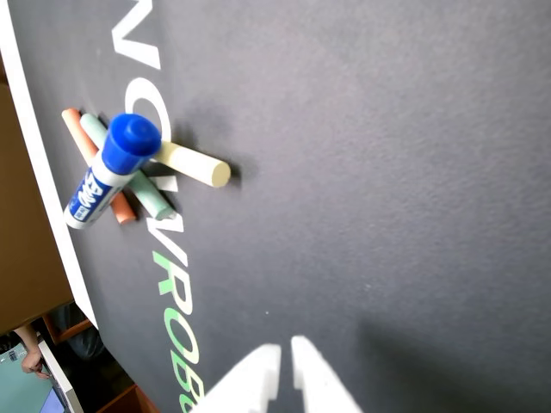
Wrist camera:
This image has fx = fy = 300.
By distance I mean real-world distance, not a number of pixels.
Input: need distance point <405, 329> to point <204, 112>
Output: ~9.9 centimetres
Input: need distance point <382, 198> to point <241, 109>
Output: ~5.5 centimetres
Input: need distance point <456, 235> to point <236, 181>
Output: ~7.4 centimetres
Input: Identify the one closer to the camera: point <405, 329> or point <236, 181>.
Output: Point <405, 329>
Input: Which sits in front relative to the camera, point <382, 198> or point <241, 109>?
Output: Point <382, 198>
Input: Where along the depth axis is point <93, 84>, counting from the camera?
Output: ~16.7 centimetres
Input: Estimate depth: point <204, 112>.
Output: ~11.3 centimetres
